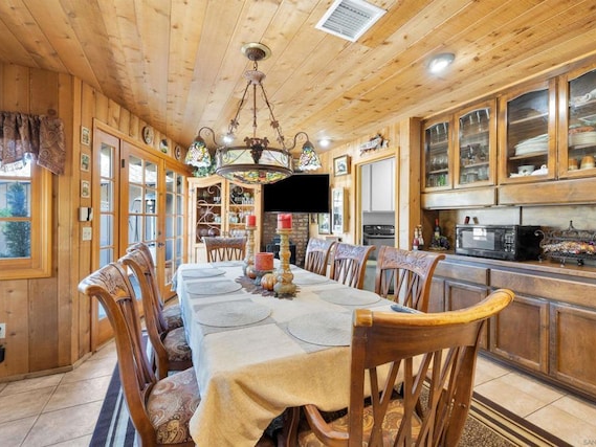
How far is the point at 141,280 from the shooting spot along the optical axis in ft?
5.10

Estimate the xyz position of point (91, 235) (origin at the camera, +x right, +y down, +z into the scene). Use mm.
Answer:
(-1807, 101, 2575)

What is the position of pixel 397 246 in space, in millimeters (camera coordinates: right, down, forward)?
(1169, 271, 3421)

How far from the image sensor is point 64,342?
233cm

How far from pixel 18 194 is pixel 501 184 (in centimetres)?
394

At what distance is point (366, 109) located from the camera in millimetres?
3074

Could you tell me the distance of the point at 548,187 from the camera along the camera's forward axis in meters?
2.26

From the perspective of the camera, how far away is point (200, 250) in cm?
476

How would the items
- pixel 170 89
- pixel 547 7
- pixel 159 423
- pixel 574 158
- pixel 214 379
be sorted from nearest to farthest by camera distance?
pixel 214 379, pixel 159 423, pixel 547 7, pixel 574 158, pixel 170 89

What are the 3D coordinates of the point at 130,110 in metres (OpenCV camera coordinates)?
(-1.78, -1.20, 3.12)

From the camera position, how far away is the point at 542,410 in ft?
6.07

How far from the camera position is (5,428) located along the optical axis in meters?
1.68

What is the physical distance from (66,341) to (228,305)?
1743mm

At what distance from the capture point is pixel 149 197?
12.1 feet

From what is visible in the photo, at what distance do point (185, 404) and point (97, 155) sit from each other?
240 centimetres

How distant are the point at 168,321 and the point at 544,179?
10.0ft

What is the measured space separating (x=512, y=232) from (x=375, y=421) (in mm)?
2269

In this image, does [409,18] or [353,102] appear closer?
[409,18]

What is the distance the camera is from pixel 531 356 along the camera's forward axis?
7.12ft

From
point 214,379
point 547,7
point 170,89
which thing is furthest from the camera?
point 170,89

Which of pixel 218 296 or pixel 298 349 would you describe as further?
pixel 218 296

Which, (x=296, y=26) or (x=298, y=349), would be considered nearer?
(x=298, y=349)

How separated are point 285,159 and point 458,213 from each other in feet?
7.43
